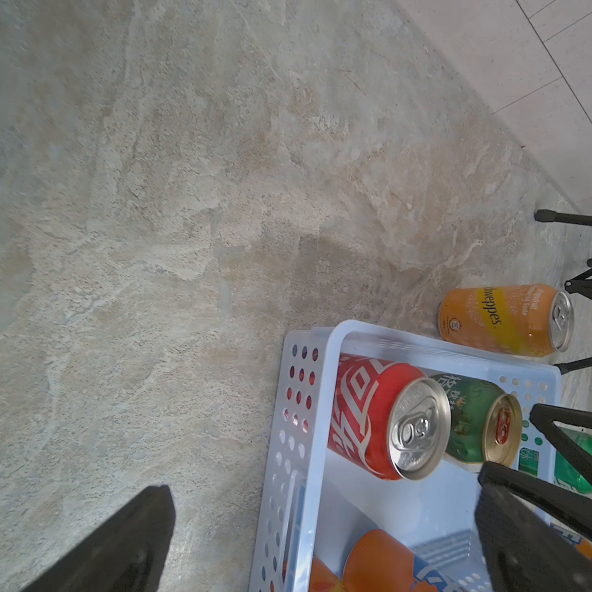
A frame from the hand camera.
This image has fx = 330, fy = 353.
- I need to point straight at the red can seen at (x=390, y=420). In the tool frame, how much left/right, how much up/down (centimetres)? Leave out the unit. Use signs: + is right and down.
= 3.3, 3.6
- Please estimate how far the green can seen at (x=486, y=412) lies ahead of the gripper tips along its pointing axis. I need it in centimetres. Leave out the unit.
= 11.0
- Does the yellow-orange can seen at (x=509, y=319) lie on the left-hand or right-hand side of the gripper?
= right
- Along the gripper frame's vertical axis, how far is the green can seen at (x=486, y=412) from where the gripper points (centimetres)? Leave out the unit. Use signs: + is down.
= 7.2
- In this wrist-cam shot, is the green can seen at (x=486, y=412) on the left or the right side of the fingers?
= right
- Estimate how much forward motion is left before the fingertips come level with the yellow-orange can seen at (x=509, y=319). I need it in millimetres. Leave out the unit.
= 206
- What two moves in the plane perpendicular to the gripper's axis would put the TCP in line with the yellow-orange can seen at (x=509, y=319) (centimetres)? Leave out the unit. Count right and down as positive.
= 16.9, 5.6
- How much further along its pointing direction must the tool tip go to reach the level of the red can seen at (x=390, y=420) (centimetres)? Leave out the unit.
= 6.6
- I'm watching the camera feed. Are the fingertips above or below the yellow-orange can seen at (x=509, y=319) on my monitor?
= below
